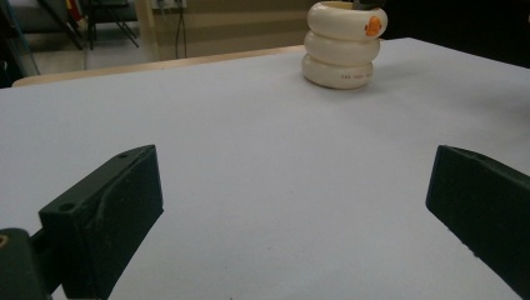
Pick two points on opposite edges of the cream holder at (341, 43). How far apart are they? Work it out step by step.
True size ≈ 9.4 cm
Opposite edges: (305, 40), (377, 50)
Size in pixels = √((377 - 305)² + (50 - 40)²) = 73 px
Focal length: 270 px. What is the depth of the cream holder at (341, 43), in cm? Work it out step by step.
Distance = focal length × true size / size in pixels = 270 × 9.4 / 73 = 34.8 cm
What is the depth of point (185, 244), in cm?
16.5
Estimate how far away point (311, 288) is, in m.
0.147
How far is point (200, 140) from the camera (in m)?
0.258
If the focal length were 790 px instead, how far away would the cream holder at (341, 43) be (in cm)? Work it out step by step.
Distance = focal length × true size / size in pixels = 790 × 9.4 / 73 = 101.7 cm
